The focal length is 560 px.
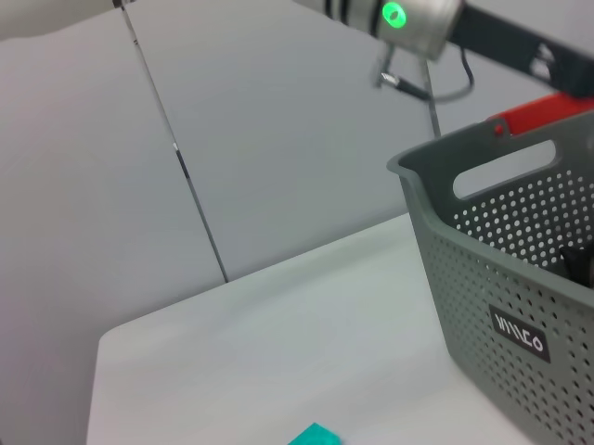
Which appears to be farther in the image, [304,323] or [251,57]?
[251,57]

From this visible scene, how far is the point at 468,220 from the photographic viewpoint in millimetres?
520

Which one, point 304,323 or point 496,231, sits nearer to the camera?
point 496,231

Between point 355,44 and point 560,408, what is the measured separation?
2.061 ft

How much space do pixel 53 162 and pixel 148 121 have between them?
0.142 m

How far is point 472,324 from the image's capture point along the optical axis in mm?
419

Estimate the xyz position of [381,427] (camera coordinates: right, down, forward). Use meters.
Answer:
(0.065, 0.165, 0.462)

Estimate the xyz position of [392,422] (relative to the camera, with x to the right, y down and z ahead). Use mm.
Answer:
(74, 161, 464)

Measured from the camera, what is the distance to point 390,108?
34.49 inches

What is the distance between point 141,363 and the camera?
697 mm

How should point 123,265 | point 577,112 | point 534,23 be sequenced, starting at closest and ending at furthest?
point 577,112, point 534,23, point 123,265

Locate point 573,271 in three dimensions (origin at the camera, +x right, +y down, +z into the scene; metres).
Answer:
(0.241, 0.041, 0.506)

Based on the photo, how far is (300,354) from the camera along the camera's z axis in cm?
60.2

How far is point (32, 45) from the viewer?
29.33 inches

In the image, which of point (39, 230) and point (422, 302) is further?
point (39, 230)

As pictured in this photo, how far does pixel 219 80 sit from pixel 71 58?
198mm

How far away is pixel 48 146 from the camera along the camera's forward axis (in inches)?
31.00

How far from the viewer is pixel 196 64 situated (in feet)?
2.615

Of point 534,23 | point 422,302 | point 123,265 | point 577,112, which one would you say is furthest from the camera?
point 123,265

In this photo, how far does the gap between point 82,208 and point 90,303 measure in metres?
0.152

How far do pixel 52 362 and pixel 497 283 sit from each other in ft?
2.468

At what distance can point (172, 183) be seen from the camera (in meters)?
0.840

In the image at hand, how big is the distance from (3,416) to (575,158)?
2.912 feet
